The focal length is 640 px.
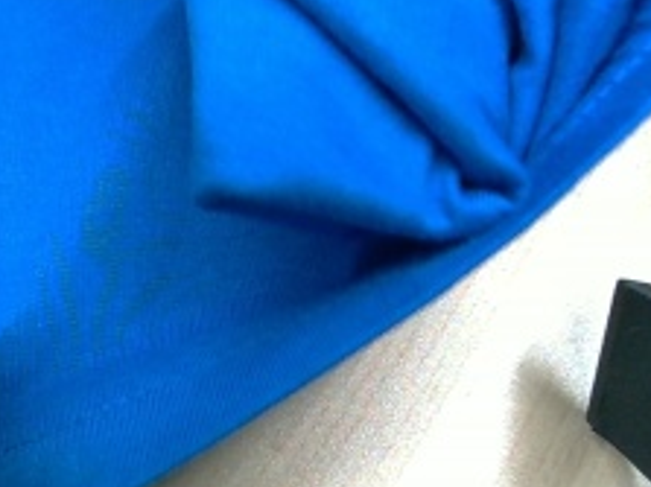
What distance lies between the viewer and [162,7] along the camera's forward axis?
0.117 metres

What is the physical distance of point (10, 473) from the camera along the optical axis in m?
0.077

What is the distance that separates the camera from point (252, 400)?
86 mm

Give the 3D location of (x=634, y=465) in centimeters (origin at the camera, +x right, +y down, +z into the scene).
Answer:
(3.9, 2.8, 8.6)

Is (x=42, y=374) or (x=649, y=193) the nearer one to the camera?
(x=42, y=374)

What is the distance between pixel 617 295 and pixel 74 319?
0.074 metres

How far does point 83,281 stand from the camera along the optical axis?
0.091 m

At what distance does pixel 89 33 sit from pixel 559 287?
0.095 m

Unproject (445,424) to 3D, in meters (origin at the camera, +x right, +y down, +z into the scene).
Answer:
(0.018, 0.028, 0.101)

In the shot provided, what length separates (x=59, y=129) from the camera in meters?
0.102

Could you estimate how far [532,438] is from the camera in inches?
4.00

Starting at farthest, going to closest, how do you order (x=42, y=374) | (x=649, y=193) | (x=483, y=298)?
1. (x=649, y=193)
2. (x=483, y=298)
3. (x=42, y=374)

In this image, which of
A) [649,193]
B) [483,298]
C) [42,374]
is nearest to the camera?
[42,374]

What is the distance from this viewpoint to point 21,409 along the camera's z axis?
0.266 feet

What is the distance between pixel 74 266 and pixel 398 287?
0.049 metres

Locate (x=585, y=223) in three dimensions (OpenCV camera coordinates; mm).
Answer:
(45, -4, 119)

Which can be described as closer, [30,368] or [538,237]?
[30,368]

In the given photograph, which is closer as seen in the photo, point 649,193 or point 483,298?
point 483,298

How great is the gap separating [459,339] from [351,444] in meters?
0.024

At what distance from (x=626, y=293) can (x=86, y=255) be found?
7.5 centimetres

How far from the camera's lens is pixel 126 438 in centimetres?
8.2

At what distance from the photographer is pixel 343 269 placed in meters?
0.097

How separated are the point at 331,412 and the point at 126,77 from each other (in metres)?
0.066
